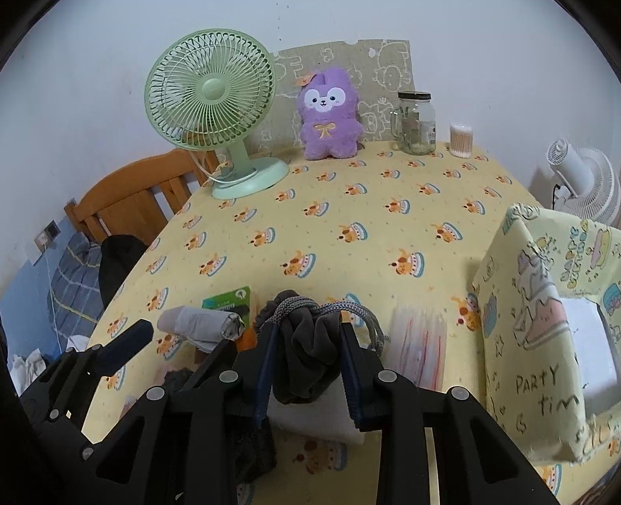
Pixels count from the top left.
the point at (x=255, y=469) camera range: 4.0 inches.
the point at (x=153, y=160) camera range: 24.2 inches.
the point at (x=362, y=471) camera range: 4.1 inches.
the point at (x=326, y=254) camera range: 10.6 inches.
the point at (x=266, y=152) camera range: 24.3 inches.
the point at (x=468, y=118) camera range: 18.7 inches.
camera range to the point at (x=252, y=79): 12.2 inches.
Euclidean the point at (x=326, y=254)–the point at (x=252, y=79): 11.9 inches.
